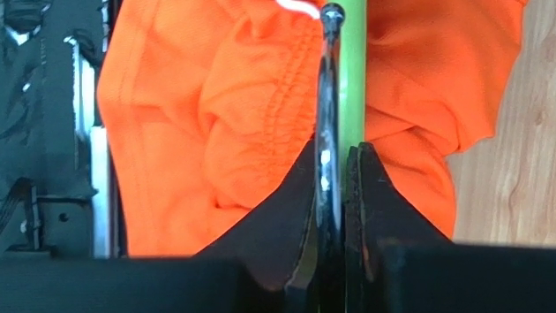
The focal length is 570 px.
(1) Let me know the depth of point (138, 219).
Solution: 0.40 m.
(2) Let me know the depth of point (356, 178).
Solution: 0.11 m.
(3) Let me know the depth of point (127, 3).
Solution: 0.35 m.
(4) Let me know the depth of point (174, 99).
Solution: 0.36 m.
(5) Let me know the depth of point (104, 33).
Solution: 0.36 m.
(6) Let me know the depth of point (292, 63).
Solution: 0.32 m.
